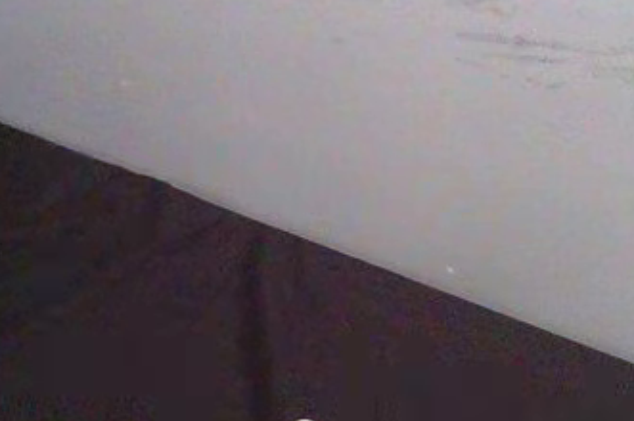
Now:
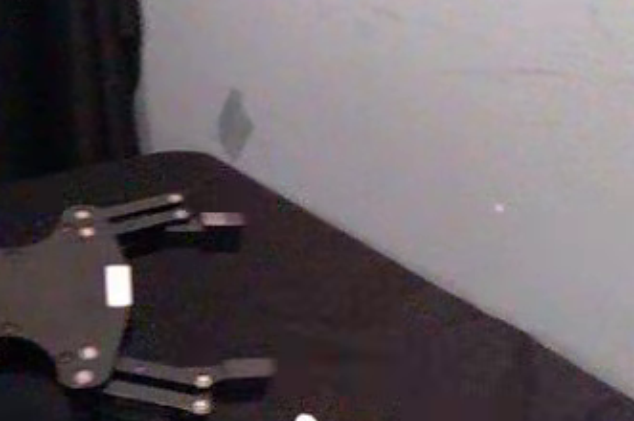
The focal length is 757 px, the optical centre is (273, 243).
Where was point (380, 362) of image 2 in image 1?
[37, 224]
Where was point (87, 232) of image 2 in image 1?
out of view
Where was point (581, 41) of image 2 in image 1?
out of view
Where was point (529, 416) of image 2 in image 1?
[151, 239]
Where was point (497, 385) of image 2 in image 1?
[130, 223]
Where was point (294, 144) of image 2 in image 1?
out of view
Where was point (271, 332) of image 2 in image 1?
out of view
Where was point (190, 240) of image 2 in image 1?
out of view
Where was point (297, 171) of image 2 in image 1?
out of view
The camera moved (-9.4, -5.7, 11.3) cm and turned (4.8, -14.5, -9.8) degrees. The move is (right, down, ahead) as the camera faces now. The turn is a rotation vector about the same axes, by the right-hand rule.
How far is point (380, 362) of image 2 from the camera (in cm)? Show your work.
In image 1: (37, 224)
Lens distortion: small
Without the rotation = (37, 224) rotated by (-4.8, 14.5, 9.8) degrees = (236, 265)
Disparity in x = 236 - 380 = -144 px
Pixels from centre = 236 - 273 = -37 px
Depth = (focal length * move right - pixels from centre * move ahead) / disparity = (757 * (-9.4) - (-37) * 11.3) / (-144) = (-7115.8 - (-418.1)) / (-144) = -6697.7 / (-144) = 46.5 cm
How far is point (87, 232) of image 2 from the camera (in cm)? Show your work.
In image 1: out of view, so can't triangulate
Estimated depth: about 30.4 cm
